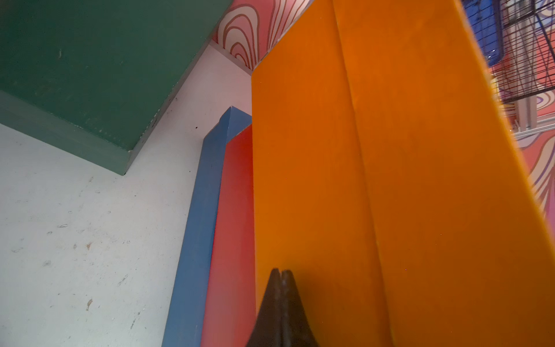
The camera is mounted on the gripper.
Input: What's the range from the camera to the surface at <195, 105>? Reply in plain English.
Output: The camera is 38.0 centimeters from the surface at <195, 105>.
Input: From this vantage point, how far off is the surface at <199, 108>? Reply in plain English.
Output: The depth is 38.4 centimeters.
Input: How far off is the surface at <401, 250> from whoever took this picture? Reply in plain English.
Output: I'd say 6.8 centimeters.
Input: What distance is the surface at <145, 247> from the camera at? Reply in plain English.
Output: 27.9 centimeters or so.
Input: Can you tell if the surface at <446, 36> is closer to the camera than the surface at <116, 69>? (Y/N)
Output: Y
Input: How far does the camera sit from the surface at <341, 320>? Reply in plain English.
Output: That's 7.9 centimeters.
